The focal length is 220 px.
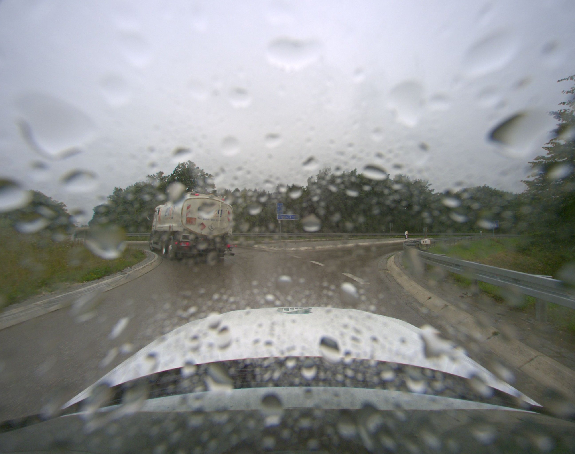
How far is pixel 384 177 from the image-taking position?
40.4 meters

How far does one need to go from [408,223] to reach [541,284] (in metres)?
41.3

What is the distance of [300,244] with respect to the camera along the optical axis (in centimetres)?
1834

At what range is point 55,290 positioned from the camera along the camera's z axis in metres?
4.68

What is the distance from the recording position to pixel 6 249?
21.2 ft

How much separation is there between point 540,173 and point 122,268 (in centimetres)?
1333

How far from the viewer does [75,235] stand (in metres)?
14.0

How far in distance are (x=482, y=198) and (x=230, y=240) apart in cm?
7036

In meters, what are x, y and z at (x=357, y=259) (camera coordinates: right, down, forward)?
(3.43, 1.69, 11.09)

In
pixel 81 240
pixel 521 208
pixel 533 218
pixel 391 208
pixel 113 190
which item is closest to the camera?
pixel 533 218

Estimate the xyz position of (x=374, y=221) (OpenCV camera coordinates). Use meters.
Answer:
(15.79, -0.85, 41.07)

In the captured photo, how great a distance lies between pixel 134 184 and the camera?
47.7m

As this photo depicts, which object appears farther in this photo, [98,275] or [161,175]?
[161,175]

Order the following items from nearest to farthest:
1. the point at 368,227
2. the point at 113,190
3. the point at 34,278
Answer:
1. the point at 34,278
2. the point at 368,227
3. the point at 113,190

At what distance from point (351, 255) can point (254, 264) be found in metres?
5.78

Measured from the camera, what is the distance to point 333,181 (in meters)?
39.6

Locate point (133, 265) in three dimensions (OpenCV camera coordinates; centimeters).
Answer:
(-567, 142, 771)

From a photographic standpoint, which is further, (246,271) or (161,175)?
(246,271)

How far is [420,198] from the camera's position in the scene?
139 feet

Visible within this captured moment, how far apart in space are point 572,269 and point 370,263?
6412mm

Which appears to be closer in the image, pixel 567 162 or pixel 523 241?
pixel 567 162

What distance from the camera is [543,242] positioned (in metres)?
6.85

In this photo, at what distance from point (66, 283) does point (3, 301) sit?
4.10 ft
